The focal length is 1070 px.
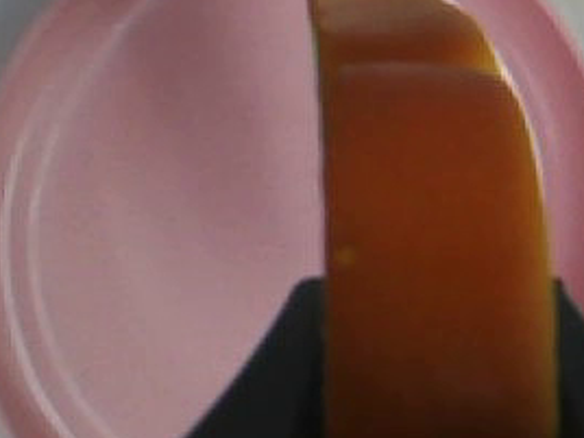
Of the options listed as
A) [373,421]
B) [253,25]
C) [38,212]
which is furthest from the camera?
[253,25]

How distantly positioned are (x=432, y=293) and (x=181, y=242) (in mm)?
247

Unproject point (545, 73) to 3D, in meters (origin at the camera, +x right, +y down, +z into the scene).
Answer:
(0.085, -0.048, 0.353)

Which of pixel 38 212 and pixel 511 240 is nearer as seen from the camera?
pixel 511 240

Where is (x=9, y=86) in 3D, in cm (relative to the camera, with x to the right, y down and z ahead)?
(-7.3, -3.5, 29.1)

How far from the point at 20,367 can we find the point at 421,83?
23.1cm

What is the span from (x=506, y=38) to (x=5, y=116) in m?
0.161

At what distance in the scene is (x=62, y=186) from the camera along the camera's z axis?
12.35 inches

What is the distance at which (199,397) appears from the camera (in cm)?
33.4

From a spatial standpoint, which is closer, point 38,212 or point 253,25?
point 38,212

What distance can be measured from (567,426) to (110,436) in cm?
24.9

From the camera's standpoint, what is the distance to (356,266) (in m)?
0.087

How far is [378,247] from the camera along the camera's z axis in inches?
3.43

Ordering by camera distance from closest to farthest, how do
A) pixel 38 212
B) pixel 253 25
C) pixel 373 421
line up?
pixel 373 421, pixel 38 212, pixel 253 25

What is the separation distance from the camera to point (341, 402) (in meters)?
0.085

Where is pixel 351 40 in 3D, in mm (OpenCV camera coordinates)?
(6, -19, 114)

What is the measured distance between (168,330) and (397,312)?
249mm

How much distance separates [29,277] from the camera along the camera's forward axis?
0.311 metres

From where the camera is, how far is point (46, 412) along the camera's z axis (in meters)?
0.312

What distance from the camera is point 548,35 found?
1.128 feet

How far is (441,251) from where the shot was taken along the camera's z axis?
0.286 feet

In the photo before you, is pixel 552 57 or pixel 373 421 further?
pixel 552 57

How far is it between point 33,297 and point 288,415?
0.760 ft
